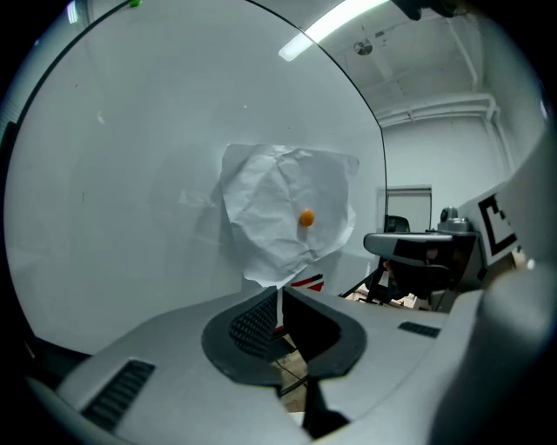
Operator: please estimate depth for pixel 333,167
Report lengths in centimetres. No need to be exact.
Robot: ~26 cm
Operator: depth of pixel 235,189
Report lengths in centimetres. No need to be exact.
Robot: ~15 cm
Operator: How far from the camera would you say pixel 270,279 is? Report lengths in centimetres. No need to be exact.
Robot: ~18 cm
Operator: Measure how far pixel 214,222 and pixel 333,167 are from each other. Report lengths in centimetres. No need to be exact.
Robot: ~26 cm
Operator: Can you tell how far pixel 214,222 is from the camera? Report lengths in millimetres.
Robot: ~139 mm
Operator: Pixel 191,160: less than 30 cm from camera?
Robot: Yes
